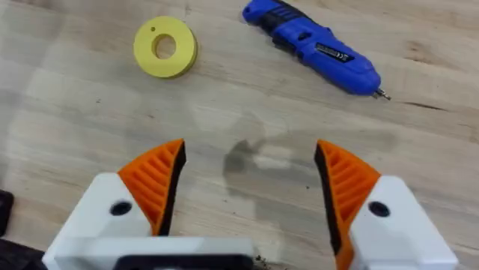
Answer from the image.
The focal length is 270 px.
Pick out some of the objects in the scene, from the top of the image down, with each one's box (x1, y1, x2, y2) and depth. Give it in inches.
blue electric screwdriver: [242, 0, 391, 100]; 14.3 in
yellow ring: [134, 16, 197, 78]; 15.7 in
black plastic object: [0, 190, 13, 237]; 16.3 in

